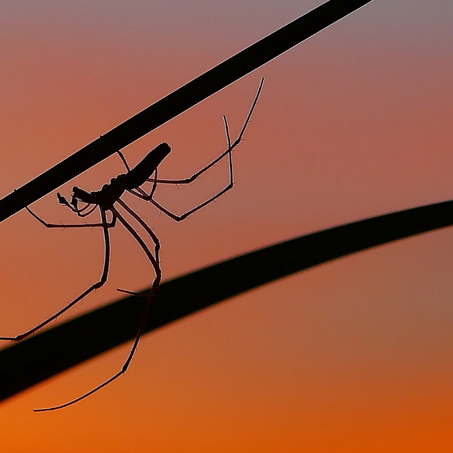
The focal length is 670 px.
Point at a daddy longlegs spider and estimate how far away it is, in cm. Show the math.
Pixel: (108, 204)
Edges: (36, 409), (259, 82)
Size in the image = √((259 - 36)² + (409 - 82)²) = 396 px
Physical size ≈ 5.2 cm
Distance from the camera = focal length × physical size / size in the image = 670 × 5.2 / 396 = 8.8 cm
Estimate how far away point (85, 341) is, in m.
0.051
